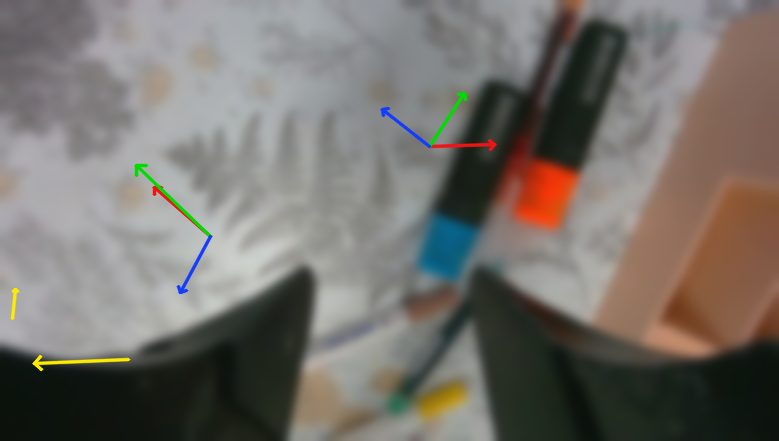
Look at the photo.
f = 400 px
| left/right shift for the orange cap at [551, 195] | 84 millimeters to the right |
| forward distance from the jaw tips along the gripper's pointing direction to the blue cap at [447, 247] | 46 millimeters |
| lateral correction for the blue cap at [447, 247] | 30 millimeters to the right |
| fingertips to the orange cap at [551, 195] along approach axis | 65 millimeters |
